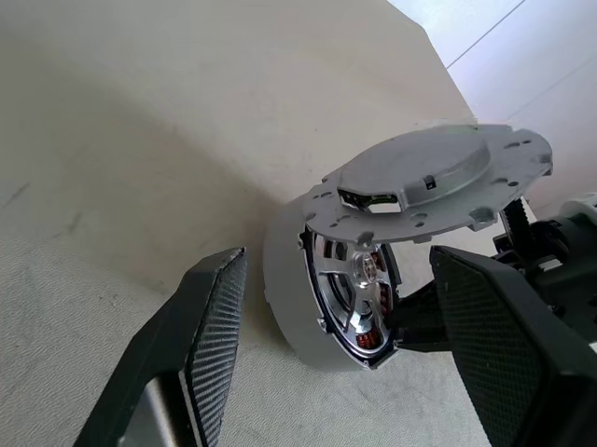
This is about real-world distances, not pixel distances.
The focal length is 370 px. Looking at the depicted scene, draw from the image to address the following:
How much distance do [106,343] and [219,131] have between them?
0.476 ft

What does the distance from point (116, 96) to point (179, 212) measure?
2.94 inches

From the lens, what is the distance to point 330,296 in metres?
0.17

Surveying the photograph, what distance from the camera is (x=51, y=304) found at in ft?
0.44

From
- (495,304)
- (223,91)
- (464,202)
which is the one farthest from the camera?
(223,91)

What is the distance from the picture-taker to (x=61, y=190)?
0.16m

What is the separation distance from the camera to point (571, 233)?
171 mm

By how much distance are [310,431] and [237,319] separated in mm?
116

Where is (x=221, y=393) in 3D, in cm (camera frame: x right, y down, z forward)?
(-1.6, 3.5, 7.6)

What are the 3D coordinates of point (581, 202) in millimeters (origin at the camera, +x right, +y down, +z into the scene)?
(142, -12, 184)

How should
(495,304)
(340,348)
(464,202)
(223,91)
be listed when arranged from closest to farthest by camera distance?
(495,304)
(464,202)
(340,348)
(223,91)

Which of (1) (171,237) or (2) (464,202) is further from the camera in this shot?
(1) (171,237)

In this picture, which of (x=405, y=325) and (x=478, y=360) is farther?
(x=405, y=325)

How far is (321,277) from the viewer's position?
0.17 metres

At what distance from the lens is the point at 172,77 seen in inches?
9.17

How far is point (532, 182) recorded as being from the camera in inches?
4.75

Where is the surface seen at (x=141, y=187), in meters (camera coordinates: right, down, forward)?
(-0.078, -0.019, 0.182)

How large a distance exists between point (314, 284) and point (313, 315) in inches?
0.55

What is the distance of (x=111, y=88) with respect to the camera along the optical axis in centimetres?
19.9

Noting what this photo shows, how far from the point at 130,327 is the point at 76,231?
46 mm

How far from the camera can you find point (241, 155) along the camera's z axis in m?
0.24

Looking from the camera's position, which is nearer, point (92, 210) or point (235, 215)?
point (92, 210)
